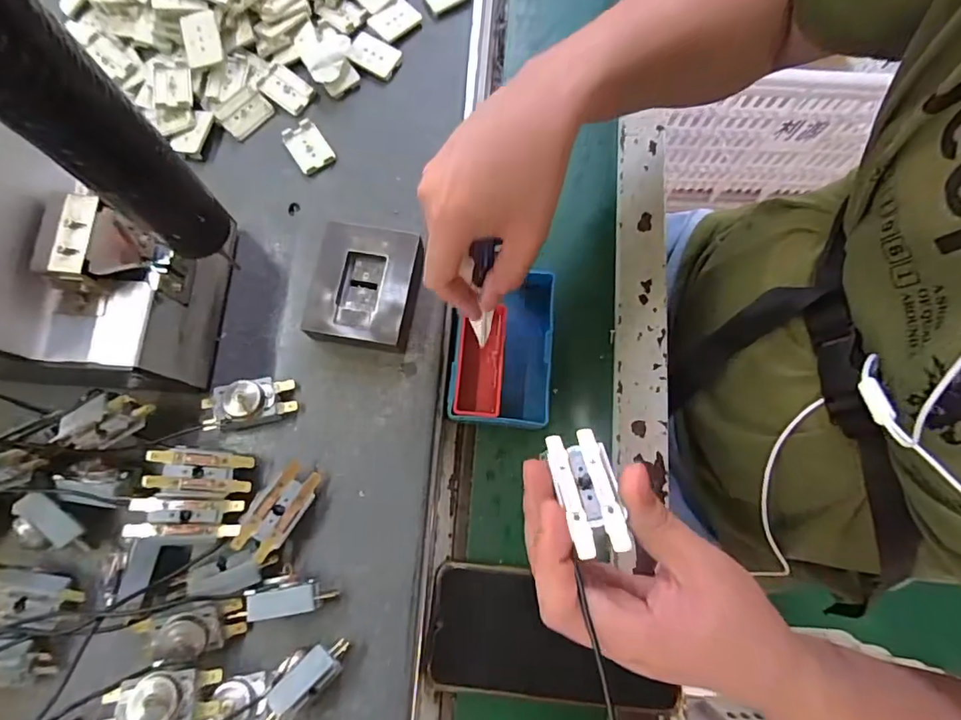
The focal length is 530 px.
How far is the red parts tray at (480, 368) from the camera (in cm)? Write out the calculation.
Edges: (498, 305), (490, 418)
Actual size ≈ 8.1 cm
Apparent size = √((498 − 490)² + (418 − 305)²) = 113 px
Depth = focal length × actual size / apparent size = 530 × 8.1 / 113 = 38.0 cm
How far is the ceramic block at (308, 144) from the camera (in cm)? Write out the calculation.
Edges: (298, 122), (327, 166)
Actual size ≈ 4.1 cm
Apparent size = √((327 − 298)² + (166 − 122)²) = 53 px
Depth = focal length × actual size / apparent size = 530 × 4.1 / 53 = 41.0 cm
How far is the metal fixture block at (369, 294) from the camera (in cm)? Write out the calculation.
Edges: (372, 227), (354, 343)
Actual size ≈ 8.1 cm
Apparent size = √((372 − 354)² + (343 − 227)²) = 117 px
Depth = focal length × actual size / apparent size = 530 × 8.1 / 117 = 36.7 cm
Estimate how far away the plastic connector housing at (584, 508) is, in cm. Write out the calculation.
Edges: (581, 428), (625, 570)
Actual size ≈ 6.7 cm
Apparent size = √((625 − 581)² + (570 − 428)²) = 149 px
Depth = focal length × actual size / apparent size = 530 × 6.7 / 149 = 23.8 cm
